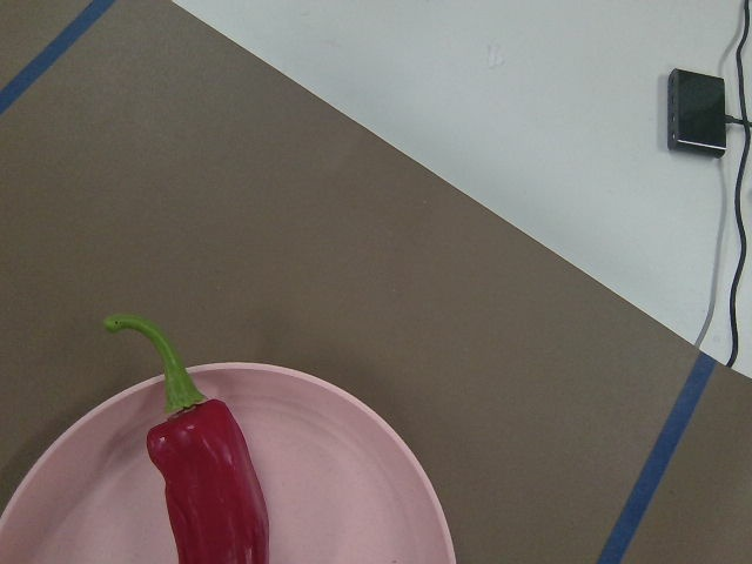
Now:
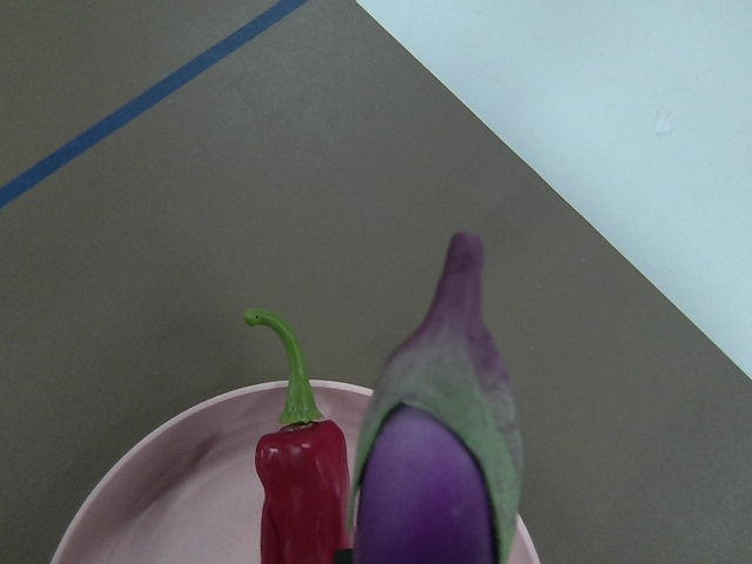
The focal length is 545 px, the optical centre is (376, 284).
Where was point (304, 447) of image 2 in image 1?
[190, 429]
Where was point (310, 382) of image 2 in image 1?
[187, 369]
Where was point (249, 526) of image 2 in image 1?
[166, 512]
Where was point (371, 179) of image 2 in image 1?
[214, 167]
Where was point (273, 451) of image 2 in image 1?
[162, 440]
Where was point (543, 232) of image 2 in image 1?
[383, 184]
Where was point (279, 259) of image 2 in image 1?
[140, 262]
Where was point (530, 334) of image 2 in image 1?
[388, 279]
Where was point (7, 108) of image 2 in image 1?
out of view
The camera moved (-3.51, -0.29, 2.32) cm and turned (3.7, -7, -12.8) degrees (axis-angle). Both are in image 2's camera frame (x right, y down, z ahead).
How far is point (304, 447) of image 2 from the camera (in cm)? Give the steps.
In image 1: (190, 429)
Lens distortion: small
Without the rotation = (190, 429) rotated by (-3.7, 7, 12.8) degrees = (228, 424)
Parallax in x = 228 - 304 = -76 px
Pixels from centre = 228 - 376 = -148 px
Depth = (focal length * move right - pixels from centre * move ahead) / parallax = (545 * (-3.51) - (-148) * 2.32) / (-76) = (-1912.95 - (-343.36)) / (-76) = -1569.59 / (-76) = 20.7 cm
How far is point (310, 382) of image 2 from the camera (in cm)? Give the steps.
In image 1: (187, 369)
Lens distortion: small
Without the rotation = (187, 369) rotated by (-3.7, 7, 12.8) degrees = (240, 366)
Parallax in x = 240 - 310 = -70 px
Pixels from centre = 240 - 376 = -136 px
Depth = (focal length * move right - pixels from centre * move ahead) / parallax = (545 * (-3.51) - (-136) * 2.32) / (-70) = (-1912.95 - (-315.52)) / (-70) = -1597.43 / (-70) = 22.8 cm
